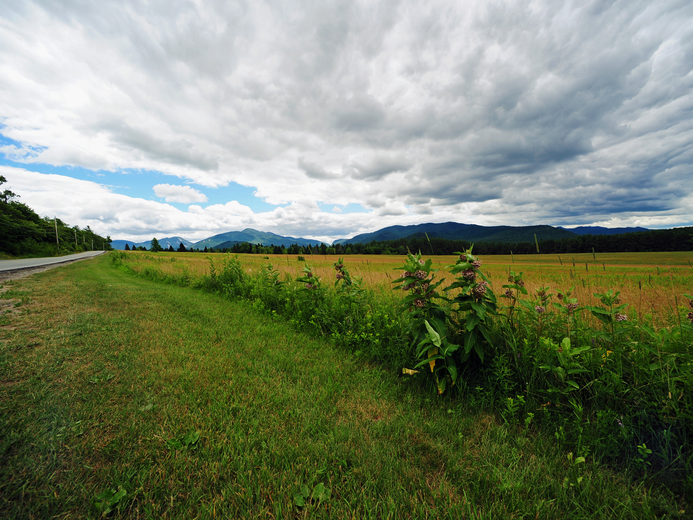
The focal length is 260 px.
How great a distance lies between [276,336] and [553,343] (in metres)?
4.21

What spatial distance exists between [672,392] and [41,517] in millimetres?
4716

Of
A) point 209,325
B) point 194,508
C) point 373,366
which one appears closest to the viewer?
point 194,508

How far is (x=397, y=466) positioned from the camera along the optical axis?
2.07m

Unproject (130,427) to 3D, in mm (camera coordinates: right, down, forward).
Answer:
(-1923, 1510, 2413)

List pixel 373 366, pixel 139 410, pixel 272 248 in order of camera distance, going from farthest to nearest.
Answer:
1. pixel 272 248
2. pixel 373 366
3. pixel 139 410

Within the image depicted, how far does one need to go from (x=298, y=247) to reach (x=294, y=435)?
40.0 feet

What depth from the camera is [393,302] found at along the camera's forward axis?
5291 millimetres

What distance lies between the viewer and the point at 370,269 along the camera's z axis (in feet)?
42.9

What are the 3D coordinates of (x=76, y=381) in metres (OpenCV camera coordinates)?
(-3.07, 1.41, 3.12)

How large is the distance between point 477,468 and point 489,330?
5.47 feet

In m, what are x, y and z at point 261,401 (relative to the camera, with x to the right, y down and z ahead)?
(-0.91, 1.56, 2.86)

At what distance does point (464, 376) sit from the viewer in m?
3.16

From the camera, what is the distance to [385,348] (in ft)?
13.5

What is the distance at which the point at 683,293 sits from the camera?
2.70 meters

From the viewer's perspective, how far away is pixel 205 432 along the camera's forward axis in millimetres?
2416

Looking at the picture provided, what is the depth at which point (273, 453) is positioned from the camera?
219cm

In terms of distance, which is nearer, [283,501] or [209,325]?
[283,501]

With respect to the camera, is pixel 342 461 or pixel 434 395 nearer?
pixel 342 461

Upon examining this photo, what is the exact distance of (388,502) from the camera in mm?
1765

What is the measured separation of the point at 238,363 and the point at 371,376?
1890mm

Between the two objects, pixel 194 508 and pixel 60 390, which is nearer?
pixel 194 508

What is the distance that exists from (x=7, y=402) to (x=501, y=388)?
5053 millimetres
